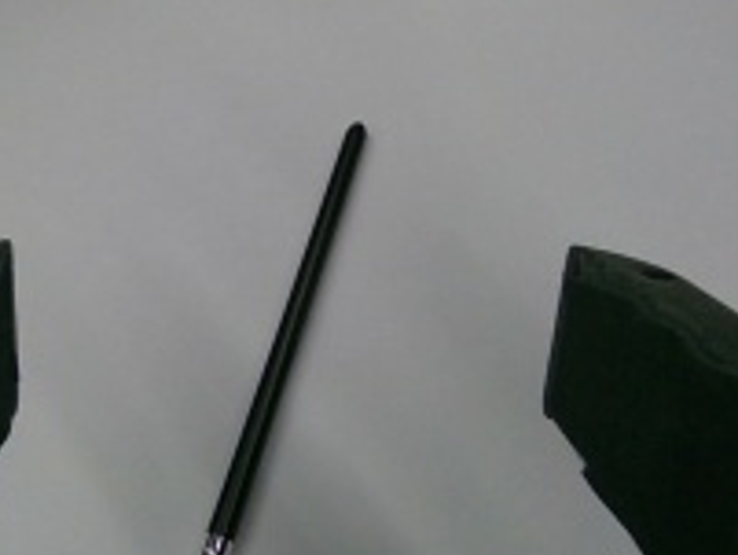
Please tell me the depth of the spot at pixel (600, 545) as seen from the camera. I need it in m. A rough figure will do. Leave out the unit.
0.17
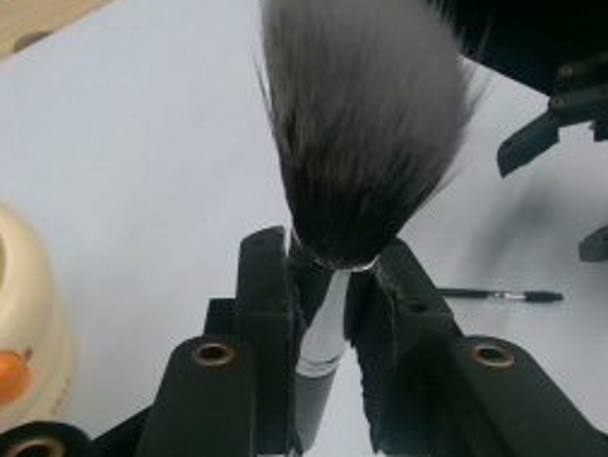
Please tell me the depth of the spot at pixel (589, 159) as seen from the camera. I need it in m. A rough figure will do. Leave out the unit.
0.47
